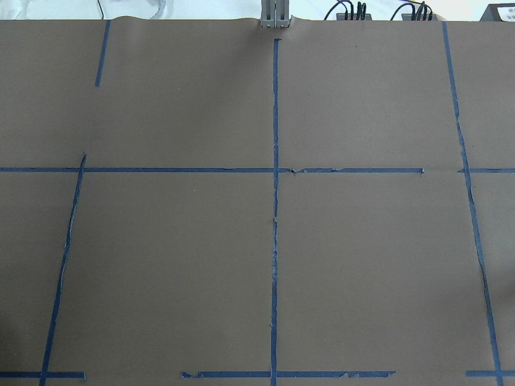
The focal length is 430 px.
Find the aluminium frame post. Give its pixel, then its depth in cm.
(274, 13), 99.0 cm
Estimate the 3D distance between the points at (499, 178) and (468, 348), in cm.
35.9
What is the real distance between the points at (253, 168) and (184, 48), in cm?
36.0
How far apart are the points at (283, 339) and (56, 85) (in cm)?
75.3
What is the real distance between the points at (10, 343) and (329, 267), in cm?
59.0
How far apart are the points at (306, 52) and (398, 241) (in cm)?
49.3
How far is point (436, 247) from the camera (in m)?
0.84
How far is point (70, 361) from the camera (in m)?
0.76
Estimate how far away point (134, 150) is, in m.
0.91
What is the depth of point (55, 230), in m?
0.85
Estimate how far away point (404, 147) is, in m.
0.92
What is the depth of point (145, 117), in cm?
93.8
